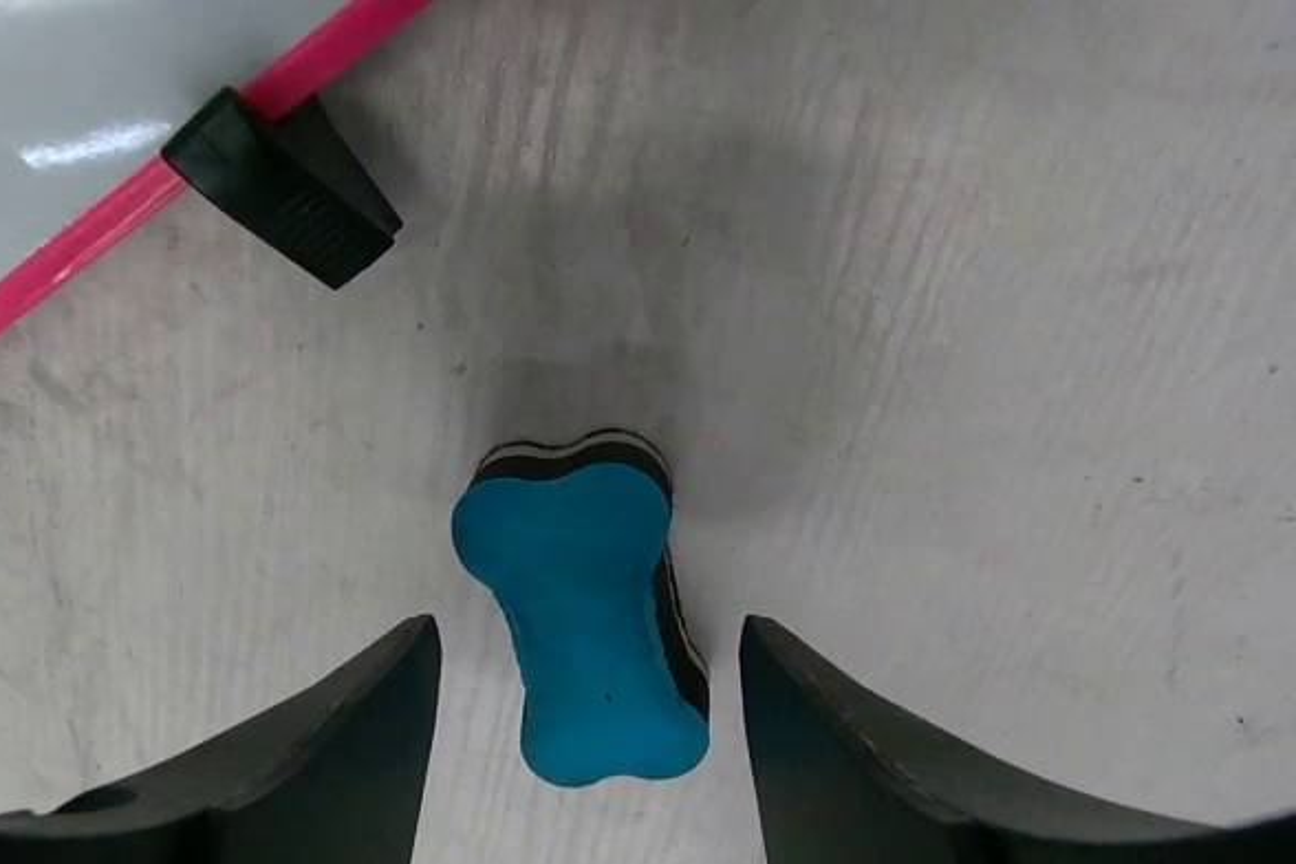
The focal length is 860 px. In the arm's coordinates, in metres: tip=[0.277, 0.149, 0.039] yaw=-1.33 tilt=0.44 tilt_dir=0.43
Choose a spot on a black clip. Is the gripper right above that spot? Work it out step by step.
Black clip: pixel (283, 188)
Where the gripper would land: (591, 610)
Error right in the picture ~ -0.041 m
Error up in the picture ~ 0.074 m
Picture right, in the arm's axes = (cos(yaw), sin(yaw)) = (cos(-1.33), sin(-1.33)) = (0.238, -0.971)
Picture up, in the arm's axes = (-sin(yaw), cos(yaw)) = (0.971, 0.238)
Move = error right * picture right + error up * picture up = -0.041 * (0.238, -0.971) + 0.074 * (0.971, 0.238) = (0.062, 0.057) m
Target = tip + move = (0.277, 0.149) + (0.062, 0.057) = (0.339, 0.206) m
Distance to move = sqrt(0.062**2 + 0.057**2) = 0.084 m
Lined up (within 0.02 m)? 0.084 >= 0.02, so no
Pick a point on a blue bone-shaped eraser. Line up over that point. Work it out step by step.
Blue bone-shaped eraser: pixel (574, 574)
Where the gripper would land: (591, 610)
Error right in the picture ~ -0.003 m
Error up in the picture ~ 0.007 m
Picture right, in the arm's axes = (cos(yaw), sin(yaw)) = (cos(-1.33), sin(-1.33)) = (0.238, -0.971)
Picture up, in the arm's axes = (-sin(yaw), cos(yaw)) = (0.971, 0.238)
Move = error right * picture right + error up * picture up = -0.003 * (0.238, -0.971) + 0.007 * (0.971, 0.238) = (0.006, 0.005) m
Target = tip + move = (0.277, 0.149) + (0.006, 0.005) = (0.283, 0.154) m
Distance to move = sqrt(0.006**2 + 0.005**2) = 0.008 m
Lined up before moving (within 0.02 m)? 0.008 < 0.02, so yes
